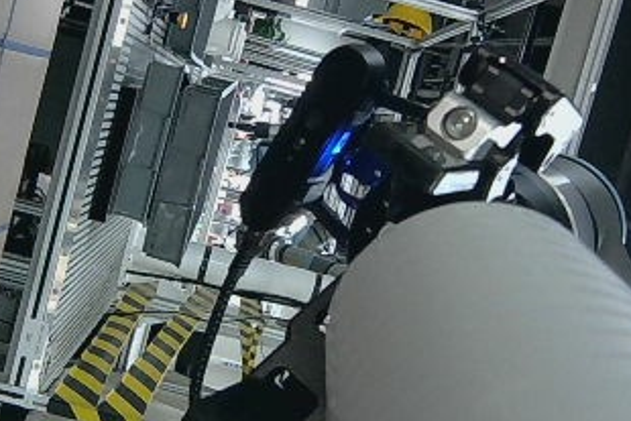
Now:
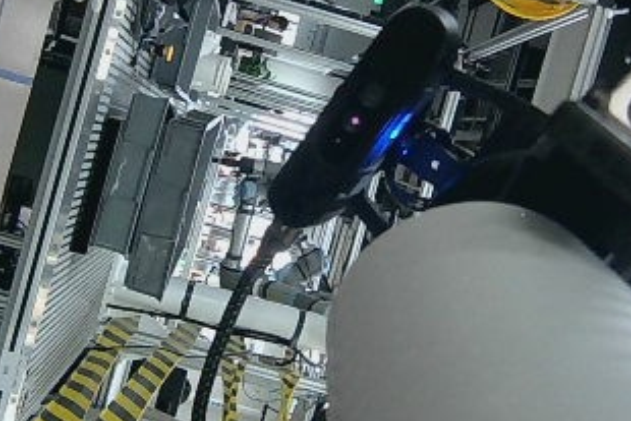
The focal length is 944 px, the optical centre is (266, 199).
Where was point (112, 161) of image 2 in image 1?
[129, 130]
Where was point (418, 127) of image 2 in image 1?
moved
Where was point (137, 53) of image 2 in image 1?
[152, 21]
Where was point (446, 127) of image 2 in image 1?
moved
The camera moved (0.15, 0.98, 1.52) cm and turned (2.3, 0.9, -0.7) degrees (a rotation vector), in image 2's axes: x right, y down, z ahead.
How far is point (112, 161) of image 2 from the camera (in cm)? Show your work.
Same point in image 1: (129, 130)
Lens distortion: small
Without the rotation = (129, 130) rotated by (-2.3, -0.9, 0.7) degrees = (115, 166)
Parallax in y = 166 - 161 = 5 px, too small to triangulate
Estimated depth: about 199.8 cm
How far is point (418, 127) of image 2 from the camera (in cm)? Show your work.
Same point in image 1: it moved, so can't triangulate
Estimated depth: about 31.5 cm
